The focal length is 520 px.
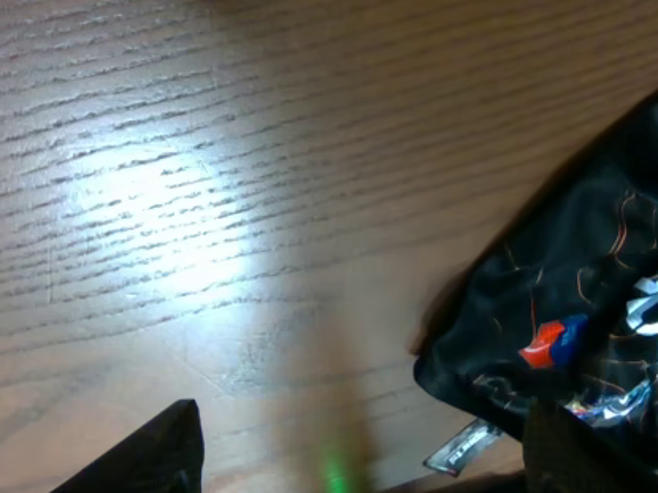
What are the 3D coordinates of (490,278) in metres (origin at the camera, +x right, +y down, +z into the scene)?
(0.067, 0.013, 0.208)

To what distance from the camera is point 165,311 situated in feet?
0.629

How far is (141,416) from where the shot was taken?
8.74 inches

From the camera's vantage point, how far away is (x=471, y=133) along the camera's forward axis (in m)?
0.174

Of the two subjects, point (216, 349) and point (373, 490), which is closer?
point (216, 349)

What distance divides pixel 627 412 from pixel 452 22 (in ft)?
0.897

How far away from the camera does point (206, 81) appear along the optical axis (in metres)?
0.147

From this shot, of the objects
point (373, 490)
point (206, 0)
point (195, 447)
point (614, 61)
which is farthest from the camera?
point (373, 490)

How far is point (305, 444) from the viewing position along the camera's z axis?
0.853 feet

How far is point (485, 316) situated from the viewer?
21.7 cm

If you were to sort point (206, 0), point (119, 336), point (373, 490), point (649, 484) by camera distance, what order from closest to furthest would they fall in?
1. point (649, 484)
2. point (206, 0)
3. point (119, 336)
4. point (373, 490)

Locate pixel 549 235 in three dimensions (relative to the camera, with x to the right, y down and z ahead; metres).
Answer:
(0.086, -0.004, 0.196)

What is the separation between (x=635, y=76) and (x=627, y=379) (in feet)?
0.469

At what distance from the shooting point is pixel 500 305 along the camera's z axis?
0.712 feet

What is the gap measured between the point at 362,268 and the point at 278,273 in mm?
32

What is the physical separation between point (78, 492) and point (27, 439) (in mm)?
185

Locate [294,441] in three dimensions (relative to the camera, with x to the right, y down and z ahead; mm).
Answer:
(-17, 97, 256)

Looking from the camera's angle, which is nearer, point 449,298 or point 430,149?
point 430,149

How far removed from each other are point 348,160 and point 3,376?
0.485ft

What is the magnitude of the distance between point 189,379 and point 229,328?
32 millimetres

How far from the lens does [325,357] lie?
22.5cm

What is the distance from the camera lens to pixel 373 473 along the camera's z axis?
0.956ft
